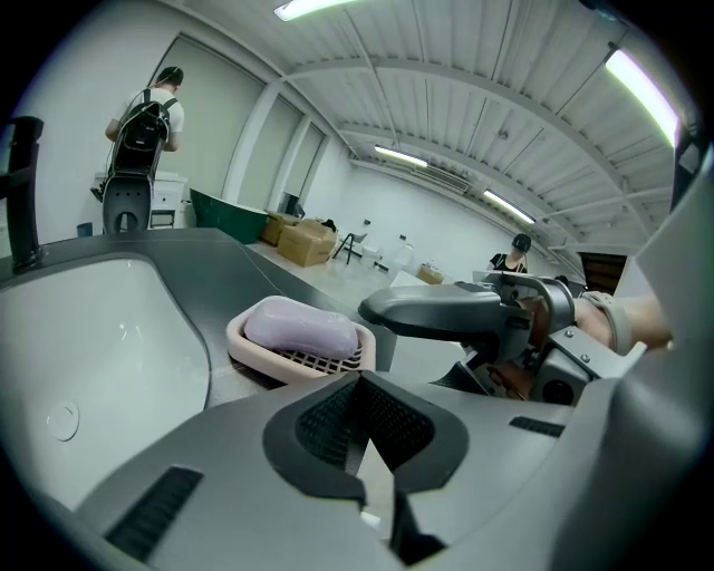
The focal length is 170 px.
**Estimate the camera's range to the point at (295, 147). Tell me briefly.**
2.5 meters.

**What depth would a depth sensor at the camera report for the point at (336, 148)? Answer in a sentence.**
The camera is 3.3 meters from the point at (336, 148).

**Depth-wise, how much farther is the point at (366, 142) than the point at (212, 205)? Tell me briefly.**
Roughly 1.6 meters.

